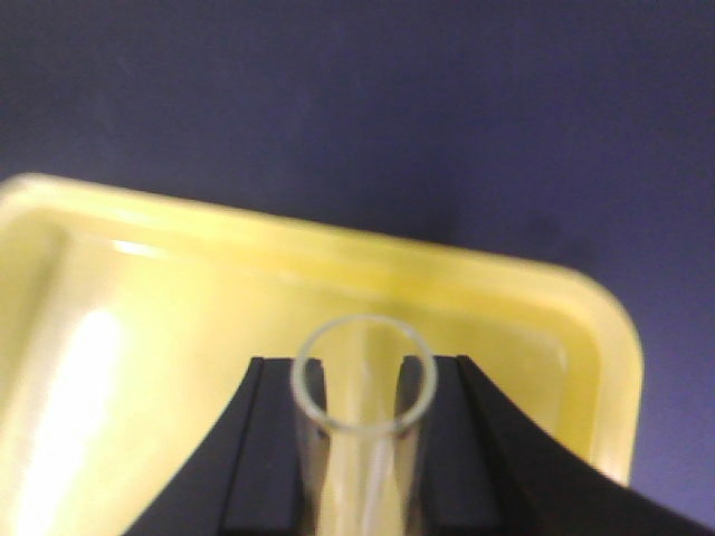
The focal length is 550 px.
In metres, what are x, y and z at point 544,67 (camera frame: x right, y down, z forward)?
(0.090, -0.088, 0.269)

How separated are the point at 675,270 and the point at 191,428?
23.2cm

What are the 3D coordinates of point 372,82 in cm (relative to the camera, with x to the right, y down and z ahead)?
(0.8, -8.8, 29.0)

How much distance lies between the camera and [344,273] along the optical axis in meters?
0.243

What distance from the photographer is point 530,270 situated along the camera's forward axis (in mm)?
220

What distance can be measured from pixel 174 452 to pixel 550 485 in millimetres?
244

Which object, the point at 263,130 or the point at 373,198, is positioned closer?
the point at 373,198

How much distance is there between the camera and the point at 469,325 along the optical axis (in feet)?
0.788

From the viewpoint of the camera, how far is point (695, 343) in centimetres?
22.7

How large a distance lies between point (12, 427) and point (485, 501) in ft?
1.013

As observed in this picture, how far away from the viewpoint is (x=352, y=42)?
30.0 centimetres

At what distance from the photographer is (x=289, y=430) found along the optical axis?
0.087m

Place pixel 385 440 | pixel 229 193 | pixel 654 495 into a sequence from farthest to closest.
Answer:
pixel 229 193
pixel 654 495
pixel 385 440

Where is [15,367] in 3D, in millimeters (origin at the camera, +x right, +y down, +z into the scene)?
(-188, 65, 307)

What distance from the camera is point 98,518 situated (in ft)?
0.908

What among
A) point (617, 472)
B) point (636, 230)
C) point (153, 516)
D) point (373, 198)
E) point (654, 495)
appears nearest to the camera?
point (153, 516)

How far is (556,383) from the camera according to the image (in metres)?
0.228

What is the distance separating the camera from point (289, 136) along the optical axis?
293 mm

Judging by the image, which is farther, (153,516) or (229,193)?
(229,193)

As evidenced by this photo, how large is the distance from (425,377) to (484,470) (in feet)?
0.068

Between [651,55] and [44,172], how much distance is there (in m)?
0.332

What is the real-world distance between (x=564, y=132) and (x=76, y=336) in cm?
27.2

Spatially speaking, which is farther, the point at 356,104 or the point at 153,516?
the point at 356,104
